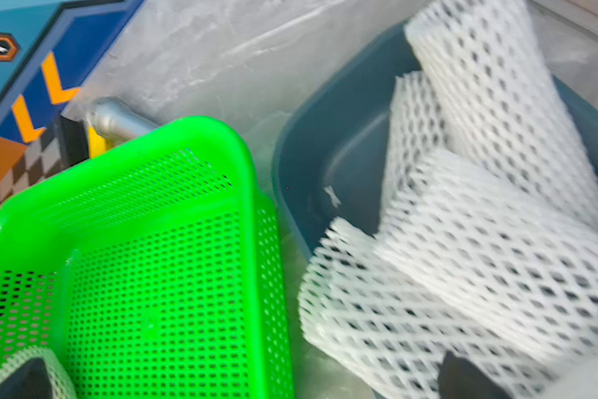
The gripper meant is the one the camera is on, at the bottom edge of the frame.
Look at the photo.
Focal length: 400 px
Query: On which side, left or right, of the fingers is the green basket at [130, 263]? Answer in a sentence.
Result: Relative to the gripper, the green basket is on the left.
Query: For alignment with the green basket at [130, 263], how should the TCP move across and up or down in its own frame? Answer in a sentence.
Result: The alignment correction needed for the green basket at [130, 263] in the gripper frame is 0.131 m to the left and 0.210 m down.
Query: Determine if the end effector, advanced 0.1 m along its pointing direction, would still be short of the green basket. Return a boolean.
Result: true
